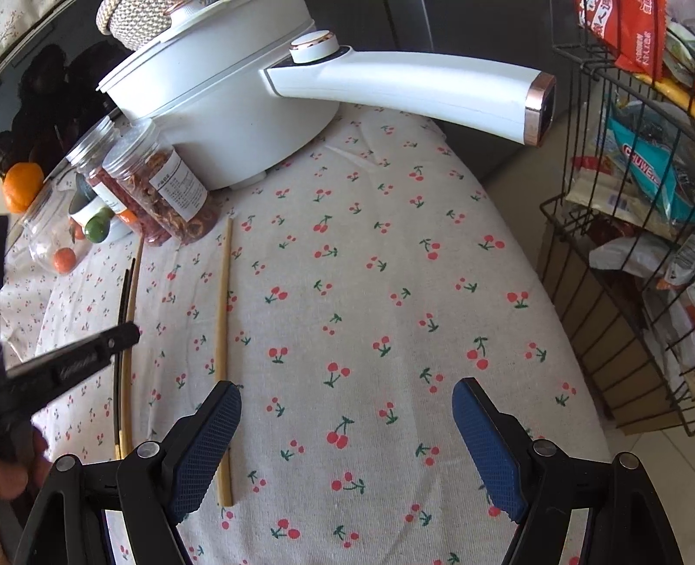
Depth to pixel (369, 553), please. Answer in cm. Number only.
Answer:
12.1
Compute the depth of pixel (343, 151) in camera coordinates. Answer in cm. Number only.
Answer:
29.1
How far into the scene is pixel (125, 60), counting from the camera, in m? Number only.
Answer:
0.157
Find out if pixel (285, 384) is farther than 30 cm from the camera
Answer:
no
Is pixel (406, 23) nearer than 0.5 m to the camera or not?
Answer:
yes
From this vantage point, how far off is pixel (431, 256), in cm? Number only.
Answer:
20.4
